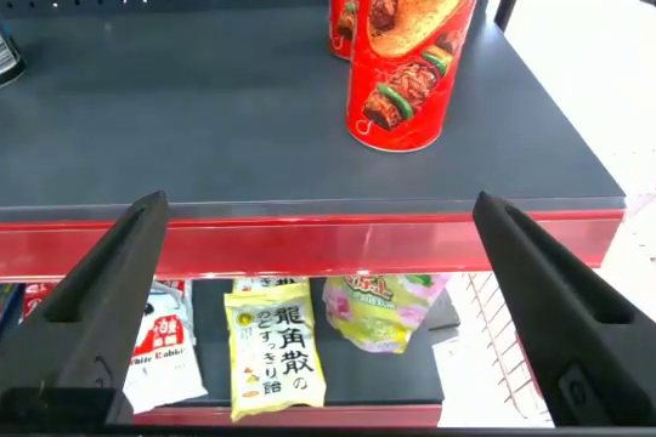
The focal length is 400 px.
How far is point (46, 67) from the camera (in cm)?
36.8
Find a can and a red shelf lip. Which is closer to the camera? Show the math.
Can: pixel (410, 35), depth ≈ 22.7 cm
Red shelf lip: pixel (380, 243), depth ≈ 26.2 cm
Compare the depths: 22.7 < 26.2
Answer: can
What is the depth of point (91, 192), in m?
0.259
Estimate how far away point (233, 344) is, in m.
0.629
